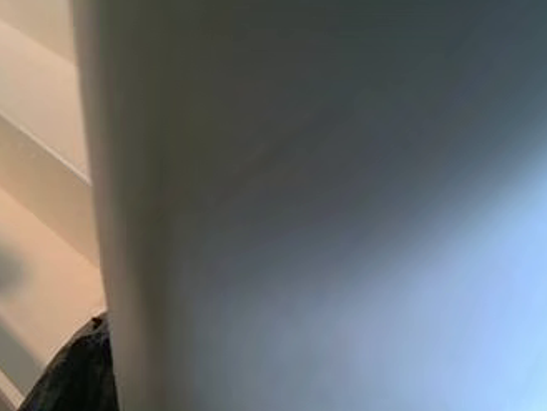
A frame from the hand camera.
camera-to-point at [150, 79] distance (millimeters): 50
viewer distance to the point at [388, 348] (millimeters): 51
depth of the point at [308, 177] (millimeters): 50
